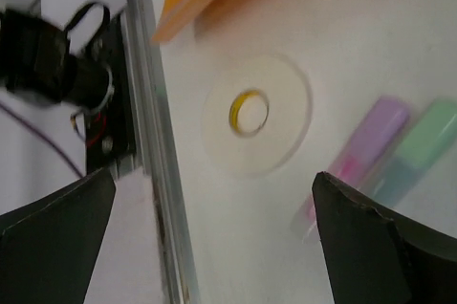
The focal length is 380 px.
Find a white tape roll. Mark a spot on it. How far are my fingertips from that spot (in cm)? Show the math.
Where the fingertips would meet: pixel (212, 180), depth ≈ 14.9 cm
White tape roll: pixel (257, 113), depth ≈ 33.0 cm
Ahead = object depth - fingertip depth = 33.0 - 14.9 = 18.1 cm
Right of the fingertips ≈ 3.2 cm
Down from the fingertips ≈ -3.9 cm
Total distance = √(ahead² + right² + down²) = √(18.1² + 3.2² + (-3.9)²) = 18.8 cm
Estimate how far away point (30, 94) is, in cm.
38.3
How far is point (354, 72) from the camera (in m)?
0.287
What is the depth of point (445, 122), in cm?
22.6
